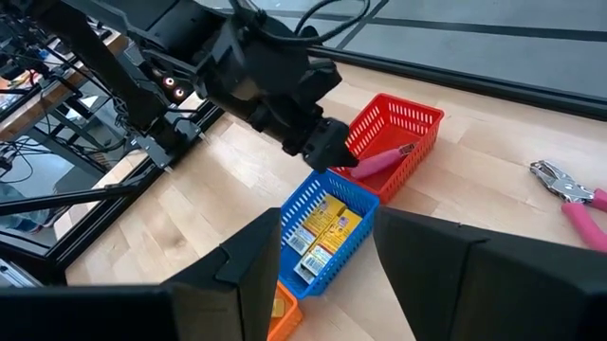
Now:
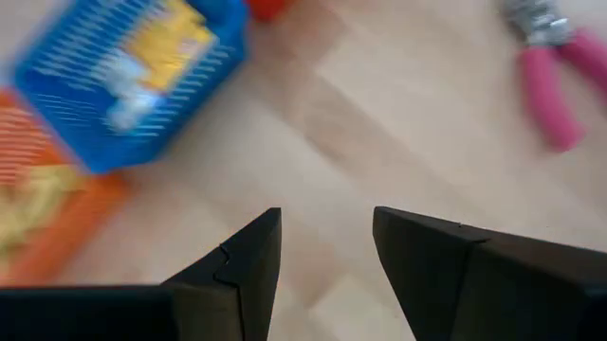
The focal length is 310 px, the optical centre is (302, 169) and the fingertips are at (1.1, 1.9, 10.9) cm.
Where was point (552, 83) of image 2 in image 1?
[590, 223]
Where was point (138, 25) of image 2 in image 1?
[312, 210]
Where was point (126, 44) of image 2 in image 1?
[305, 221]
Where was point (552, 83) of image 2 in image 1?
[590, 223]
